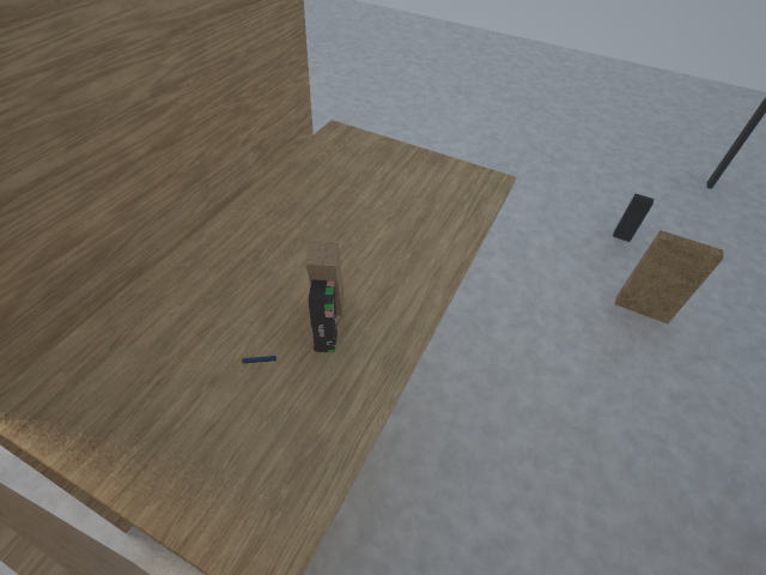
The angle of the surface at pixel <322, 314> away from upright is 0 deg.
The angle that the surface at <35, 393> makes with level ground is 0 deg.
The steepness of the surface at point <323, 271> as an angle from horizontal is 74 deg.
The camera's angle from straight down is 42 deg.
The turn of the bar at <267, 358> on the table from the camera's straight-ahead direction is 79 deg.
